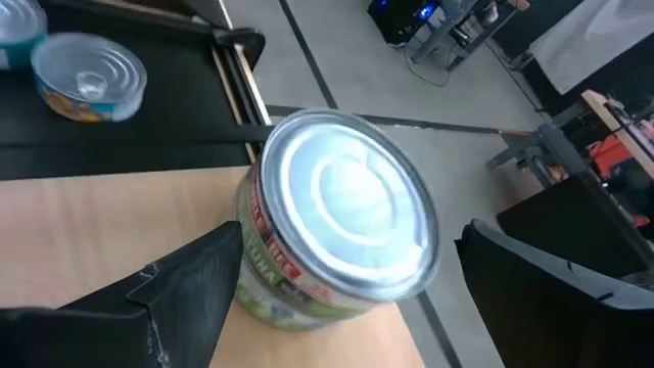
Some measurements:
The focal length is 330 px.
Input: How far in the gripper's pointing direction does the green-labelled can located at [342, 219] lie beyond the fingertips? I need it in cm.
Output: About 1.3 cm.
